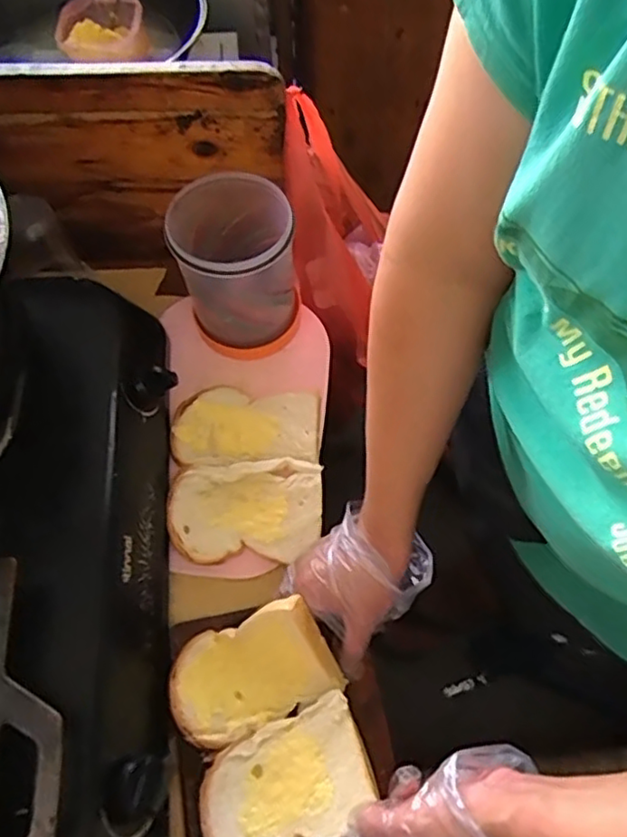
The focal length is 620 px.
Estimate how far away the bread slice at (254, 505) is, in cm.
62.6
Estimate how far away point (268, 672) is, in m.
0.510
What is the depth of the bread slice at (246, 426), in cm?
67.5
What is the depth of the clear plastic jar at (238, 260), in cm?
68.3
